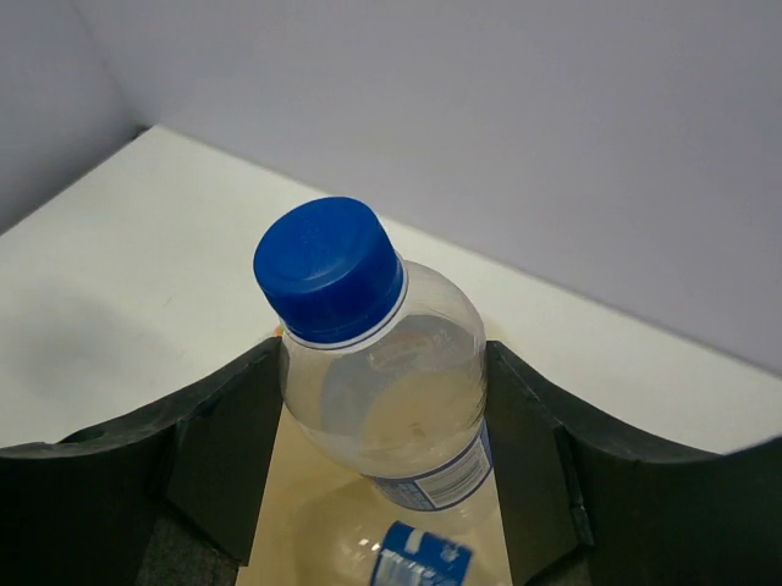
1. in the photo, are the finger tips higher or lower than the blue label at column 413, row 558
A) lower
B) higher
B) higher
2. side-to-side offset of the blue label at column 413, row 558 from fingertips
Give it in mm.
15 mm right
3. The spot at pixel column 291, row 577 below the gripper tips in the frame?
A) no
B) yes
B) yes
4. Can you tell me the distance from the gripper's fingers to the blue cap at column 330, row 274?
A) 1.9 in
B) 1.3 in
A) 1.9 in
